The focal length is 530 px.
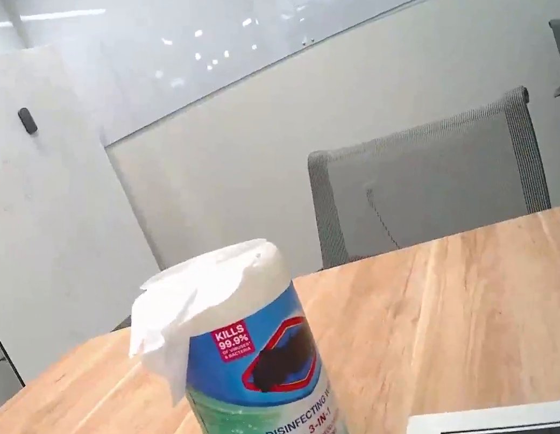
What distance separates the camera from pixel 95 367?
35.83 inches

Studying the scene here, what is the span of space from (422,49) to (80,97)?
5.853 feet

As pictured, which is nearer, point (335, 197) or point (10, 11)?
point (335, 197)

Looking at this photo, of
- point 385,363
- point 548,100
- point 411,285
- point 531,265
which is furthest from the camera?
point 548,100

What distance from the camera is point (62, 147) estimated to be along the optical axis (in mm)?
2598

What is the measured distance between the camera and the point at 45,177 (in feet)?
7.95

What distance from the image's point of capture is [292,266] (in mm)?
2913

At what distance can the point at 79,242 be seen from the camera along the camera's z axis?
2.50 metres

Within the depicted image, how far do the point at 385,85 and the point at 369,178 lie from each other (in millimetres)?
1509

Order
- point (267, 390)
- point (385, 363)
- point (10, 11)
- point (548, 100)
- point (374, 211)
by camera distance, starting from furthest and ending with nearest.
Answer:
point (10, 11)
point (548, 100)
point (374, 211)
point (385, 363)
point (267, 390)

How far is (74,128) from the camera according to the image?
107.17 inches

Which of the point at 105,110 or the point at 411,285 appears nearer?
the point at 411,285

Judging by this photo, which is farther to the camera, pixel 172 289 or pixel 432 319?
pixel 432 319

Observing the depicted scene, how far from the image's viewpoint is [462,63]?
2.44m

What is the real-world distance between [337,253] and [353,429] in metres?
0.73

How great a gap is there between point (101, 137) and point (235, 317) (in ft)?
9.42

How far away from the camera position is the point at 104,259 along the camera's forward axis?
8.687 feet

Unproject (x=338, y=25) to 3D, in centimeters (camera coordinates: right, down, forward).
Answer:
(26.7, -85.3, 251.9)

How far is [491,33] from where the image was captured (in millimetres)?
2372

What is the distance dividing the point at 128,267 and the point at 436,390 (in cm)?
249.8

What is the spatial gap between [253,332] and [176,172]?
2670mm

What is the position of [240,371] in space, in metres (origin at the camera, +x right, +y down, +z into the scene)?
(-0.022, 0.101, 0.346)

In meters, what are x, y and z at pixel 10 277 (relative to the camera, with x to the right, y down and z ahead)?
(-1.128, 0.223, 2.051)
